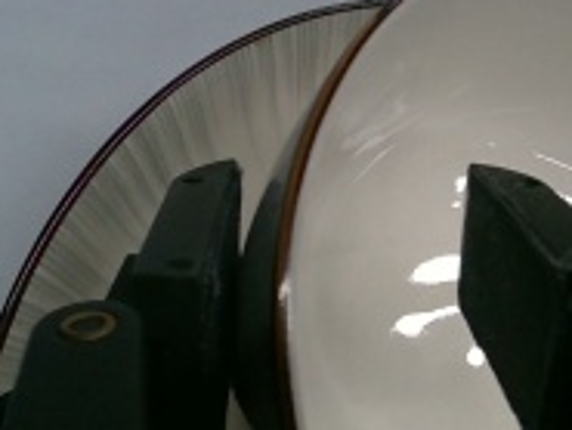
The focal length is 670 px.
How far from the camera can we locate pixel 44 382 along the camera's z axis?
0.193 ft

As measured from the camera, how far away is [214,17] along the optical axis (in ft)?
0.515

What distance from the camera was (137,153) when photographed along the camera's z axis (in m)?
0.110

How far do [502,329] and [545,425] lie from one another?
13mm

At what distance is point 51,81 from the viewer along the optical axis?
142 mm

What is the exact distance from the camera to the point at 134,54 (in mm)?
149

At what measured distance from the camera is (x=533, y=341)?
0.246 feet

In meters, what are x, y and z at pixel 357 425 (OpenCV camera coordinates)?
(0.015, 0.044, 0.141)

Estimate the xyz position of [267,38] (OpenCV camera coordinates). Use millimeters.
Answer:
(-3, -32, 121)

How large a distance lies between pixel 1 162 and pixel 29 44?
27mm

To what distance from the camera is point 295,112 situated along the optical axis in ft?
0.442

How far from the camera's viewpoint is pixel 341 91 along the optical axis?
0.076 metres

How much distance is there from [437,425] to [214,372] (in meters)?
0.089

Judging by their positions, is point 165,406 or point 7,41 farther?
point 7,41

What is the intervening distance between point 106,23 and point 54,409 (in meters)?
0.112

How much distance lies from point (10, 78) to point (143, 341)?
0.096 m

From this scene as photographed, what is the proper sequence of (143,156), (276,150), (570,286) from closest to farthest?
(570,286) < (143,156) < (276,150)

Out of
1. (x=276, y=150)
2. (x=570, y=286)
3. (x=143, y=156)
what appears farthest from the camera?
(x=276, y=150)

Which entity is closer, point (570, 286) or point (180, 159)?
point (570, 286)

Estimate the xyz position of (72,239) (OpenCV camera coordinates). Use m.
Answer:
(-0.033, 0.004, 0.104)

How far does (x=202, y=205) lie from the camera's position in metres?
0.082

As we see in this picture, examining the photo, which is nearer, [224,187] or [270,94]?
[224,187]

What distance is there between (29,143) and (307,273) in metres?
0.063
